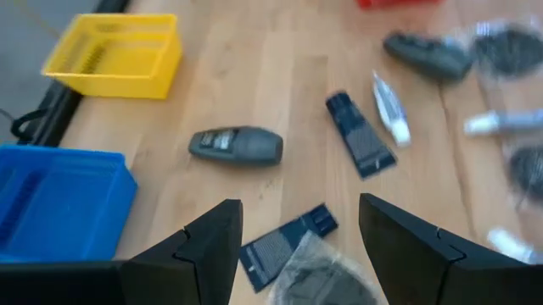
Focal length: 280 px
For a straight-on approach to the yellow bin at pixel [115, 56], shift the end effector 0.255 m left and 0.056 m up.
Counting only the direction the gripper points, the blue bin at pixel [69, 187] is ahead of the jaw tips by 0.192 m.
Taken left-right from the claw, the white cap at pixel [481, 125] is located 0.218 m right.
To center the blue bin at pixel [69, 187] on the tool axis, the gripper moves 0.253 m left and 0.090 m down.
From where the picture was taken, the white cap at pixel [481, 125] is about 0.299 m away.
